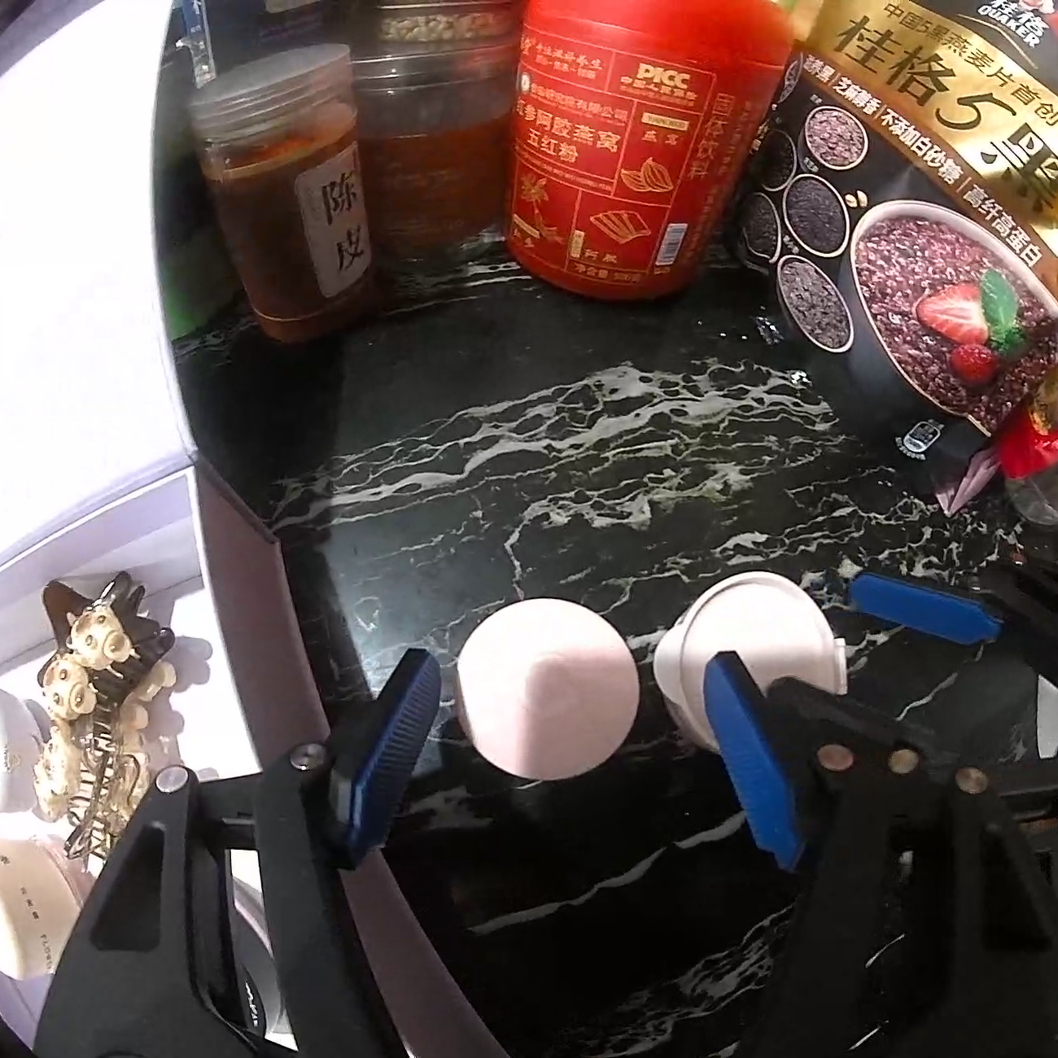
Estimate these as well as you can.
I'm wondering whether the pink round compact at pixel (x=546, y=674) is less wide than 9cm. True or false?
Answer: True.
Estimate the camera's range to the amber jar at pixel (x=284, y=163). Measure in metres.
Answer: Its depth is about 0.110m.
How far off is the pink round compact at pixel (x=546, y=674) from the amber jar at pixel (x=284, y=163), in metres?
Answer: It comes to 0.180m.
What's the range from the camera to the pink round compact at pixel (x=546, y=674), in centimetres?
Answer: It's roughly 13.0cm from the lens.
